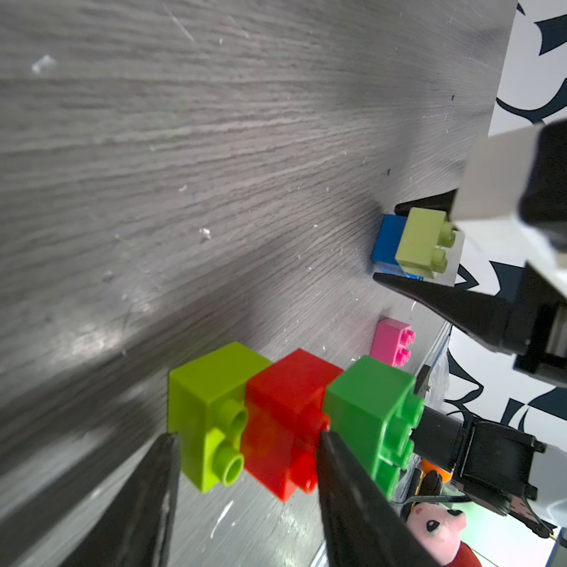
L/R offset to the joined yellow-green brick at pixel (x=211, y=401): 8 millimetres left
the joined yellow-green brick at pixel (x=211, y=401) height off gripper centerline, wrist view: 19 millimetres up
